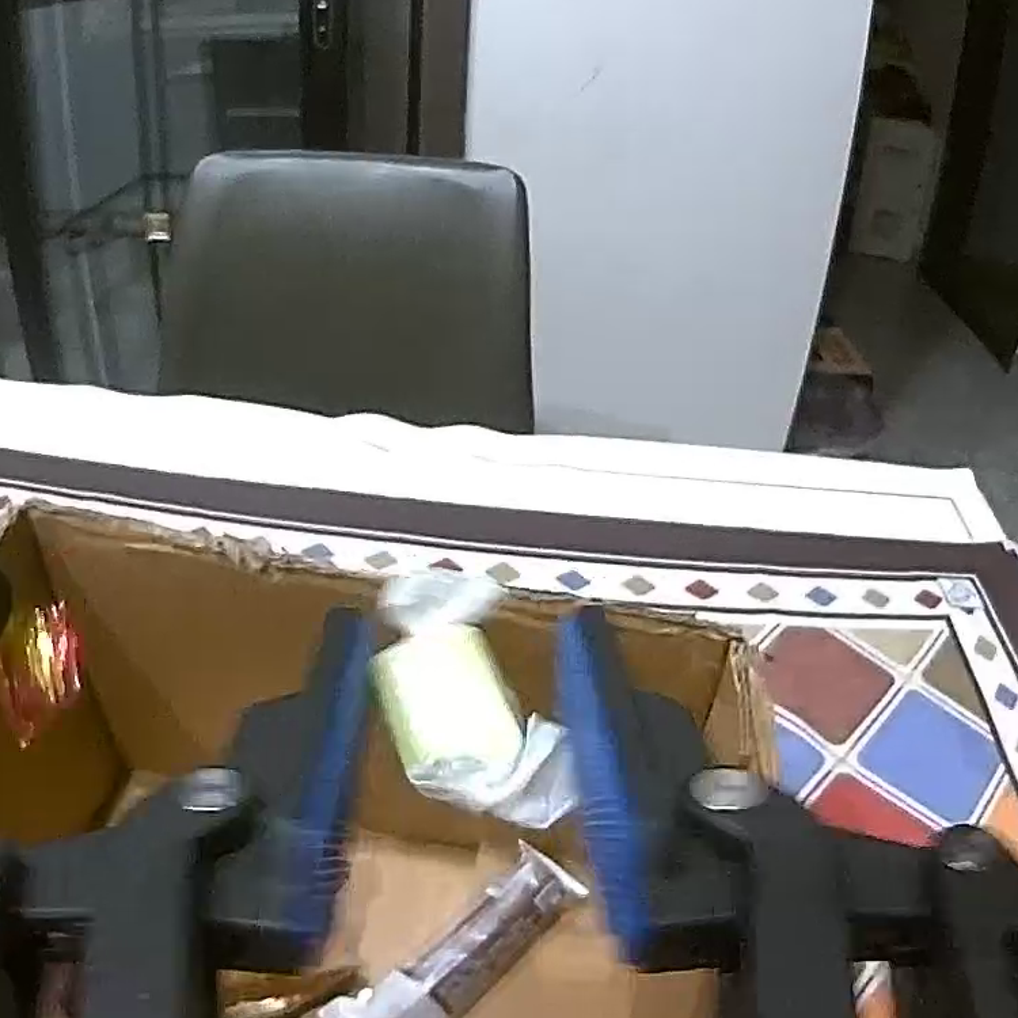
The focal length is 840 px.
> In normalised coordinates running from -1 at the left edge to +1 at the right edge, is the cardboard box at 193,631's horizontal coordinate positive or negative?
negative
> Suppose the cardboard box at 193,631 gets bumped leftward in the photo. Does that move it toward the centre?
no
